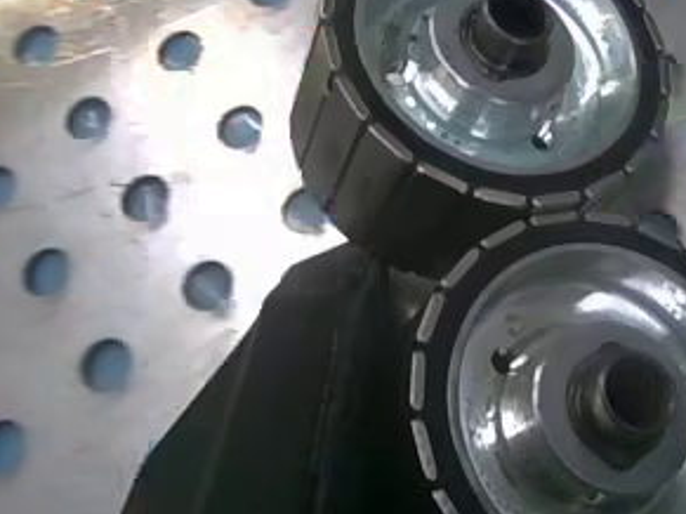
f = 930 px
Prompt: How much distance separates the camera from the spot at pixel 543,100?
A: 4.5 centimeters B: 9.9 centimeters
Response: B

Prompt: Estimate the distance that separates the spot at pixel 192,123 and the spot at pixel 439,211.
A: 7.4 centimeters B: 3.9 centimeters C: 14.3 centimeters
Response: B

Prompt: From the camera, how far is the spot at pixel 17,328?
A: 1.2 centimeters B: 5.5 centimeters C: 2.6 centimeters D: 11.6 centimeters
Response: D

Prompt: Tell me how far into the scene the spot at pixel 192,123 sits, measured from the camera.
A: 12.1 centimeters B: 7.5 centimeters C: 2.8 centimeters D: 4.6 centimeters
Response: A

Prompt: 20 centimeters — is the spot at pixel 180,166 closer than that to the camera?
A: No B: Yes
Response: B

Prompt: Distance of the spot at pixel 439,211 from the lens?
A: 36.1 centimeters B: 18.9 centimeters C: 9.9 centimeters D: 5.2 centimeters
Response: C

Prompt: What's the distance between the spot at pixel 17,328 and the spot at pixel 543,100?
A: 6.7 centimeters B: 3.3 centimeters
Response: A

